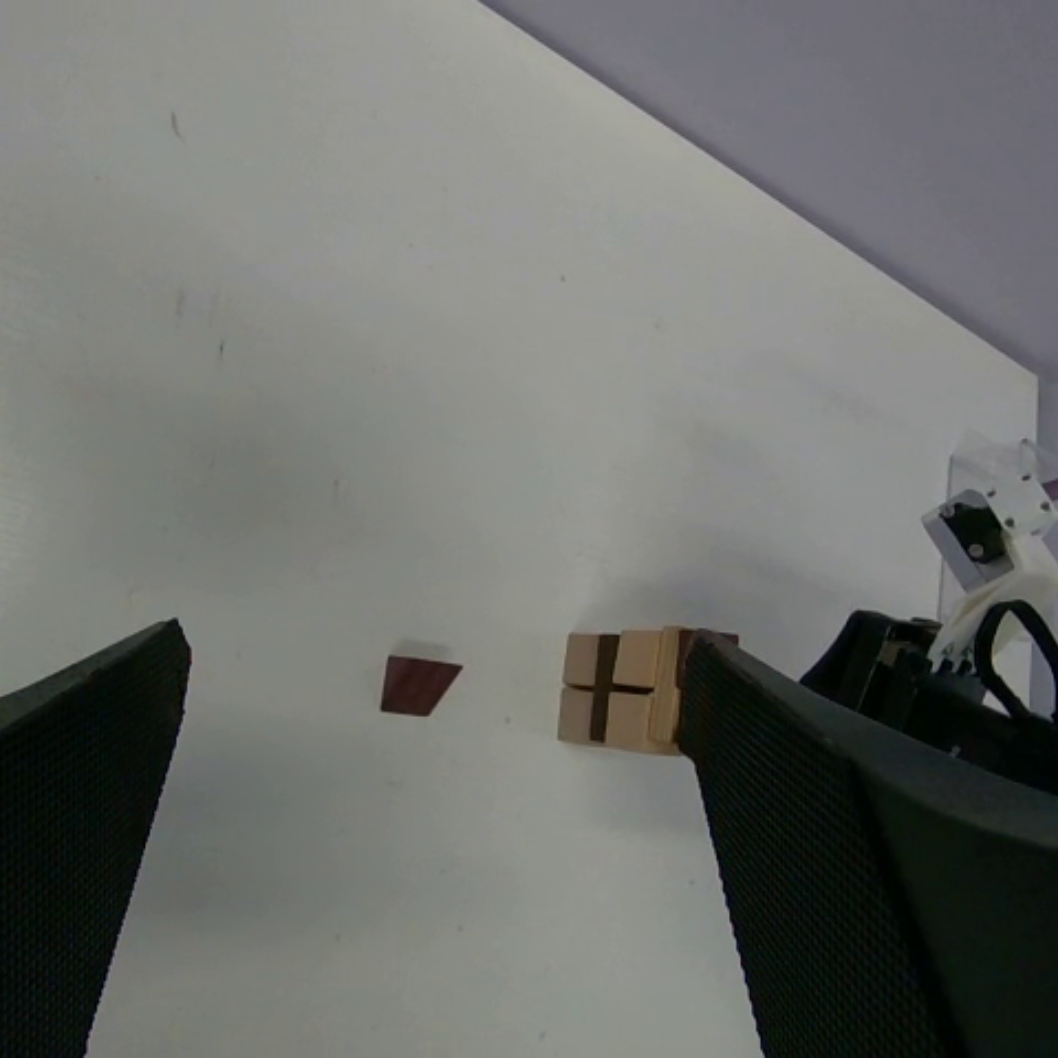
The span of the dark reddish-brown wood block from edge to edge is 3.2 centimetres.
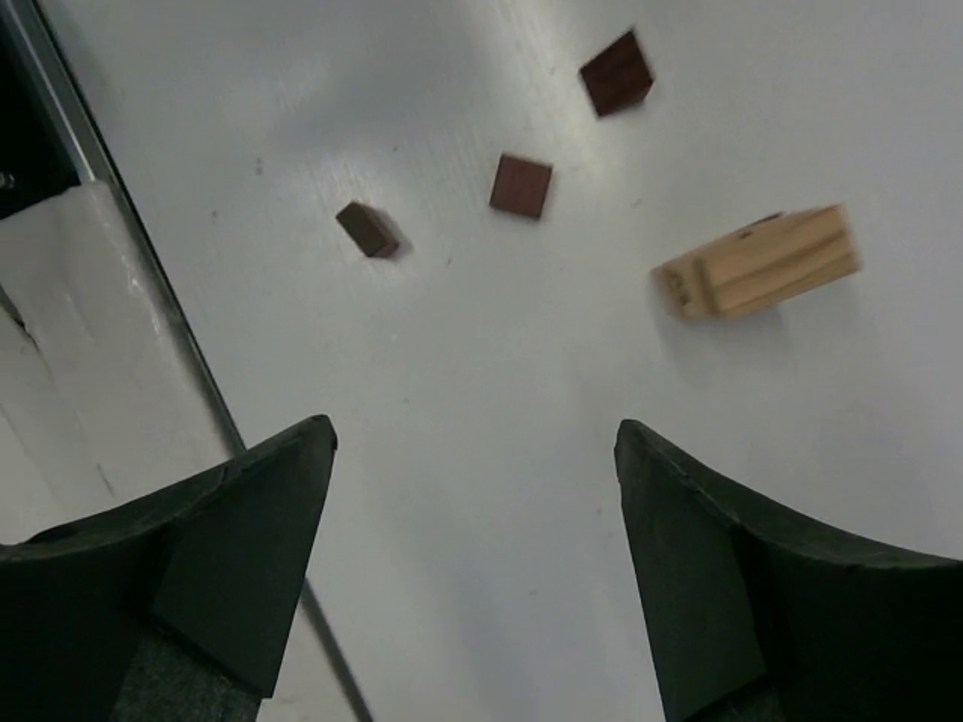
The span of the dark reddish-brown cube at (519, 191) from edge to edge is 2.9 centimetres.
